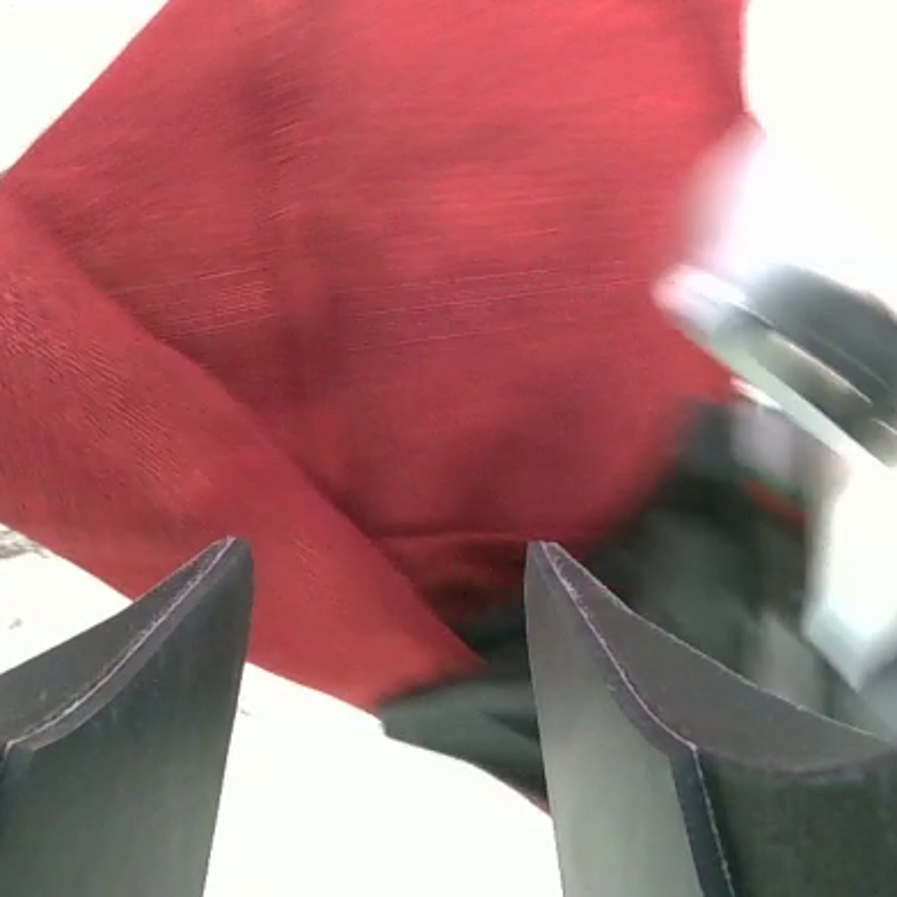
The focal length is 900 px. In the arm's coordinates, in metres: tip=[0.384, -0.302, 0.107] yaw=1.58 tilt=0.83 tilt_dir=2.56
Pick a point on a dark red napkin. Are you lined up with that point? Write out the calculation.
Dark red napkin: at (305, 296)
Going straight down, the gripper lands at: (245, 479)
Offset right in the picture: about 0.024 m
Offset up in the picture: about 0.040 m
Picture right, in the arm's axes = (cos(yaw), sin(yaw)) = (cos(1.58), sin(1.58)) = (-0.009, 1.000)
Picture up, in the arm's axes = (-sin(yaw), cos(yaw)) = (-1.000, -0.009)
Move = offset right * picture right + offset up * picture up = 0.024 * (-0.009, 1.000) + 0.040 * (-1.000, -0.009) = (-0.040, 0.024) m
New position = tip + move = (0.384, -0.302) + (-0.040, 0.024) = (0.344, -0.278) m
Distance to move = sqrt((-0.040)^2 + 0.024^2) = 0.047 m
Lined up (within 0.02 m)? 0.047 >= 0.02, so no
